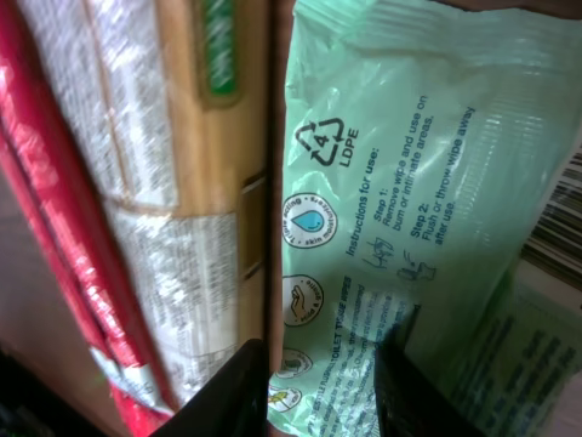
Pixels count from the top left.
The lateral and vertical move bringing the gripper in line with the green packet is 0.034 meters right and 0.040 meters up.
